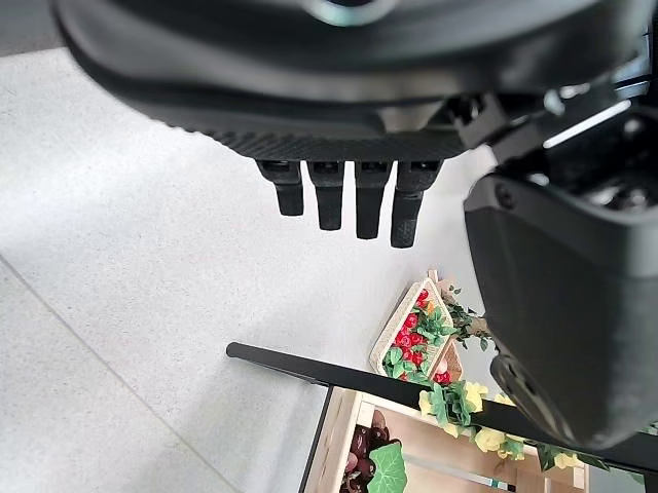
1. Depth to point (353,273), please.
Roughly 974 mm.
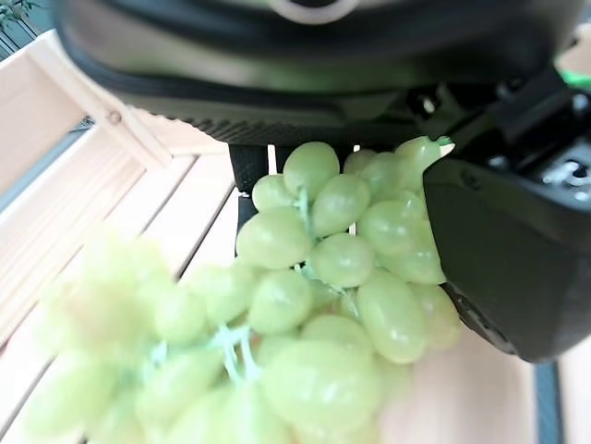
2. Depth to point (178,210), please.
Roughly 227 mm.
